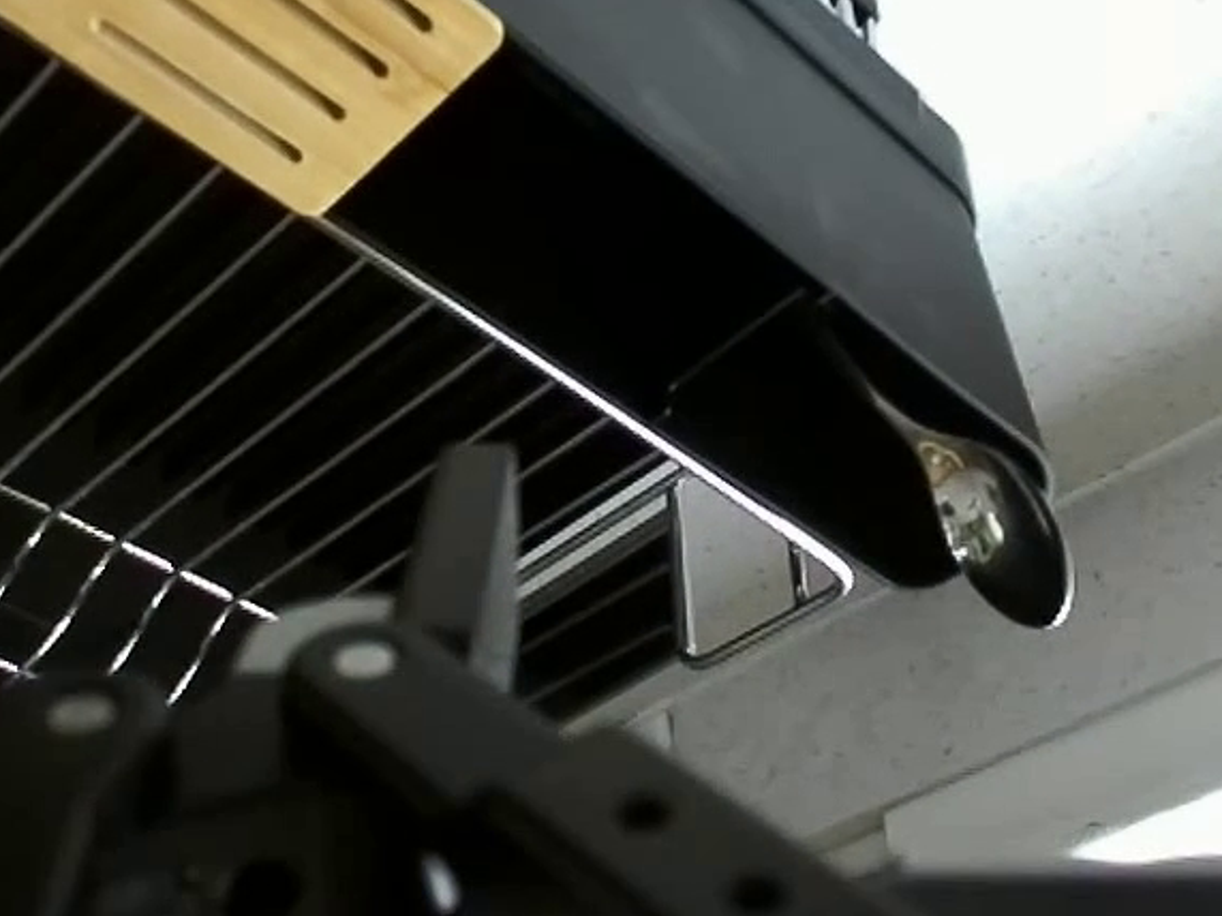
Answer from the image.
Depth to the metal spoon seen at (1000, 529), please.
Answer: 38.7 cm
